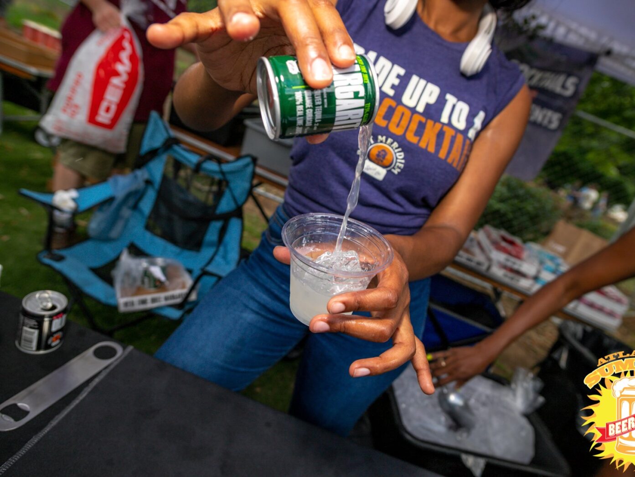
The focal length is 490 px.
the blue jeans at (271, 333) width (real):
42 cm.
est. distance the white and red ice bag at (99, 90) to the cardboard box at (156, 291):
66 cm.
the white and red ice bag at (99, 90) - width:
25 cm.
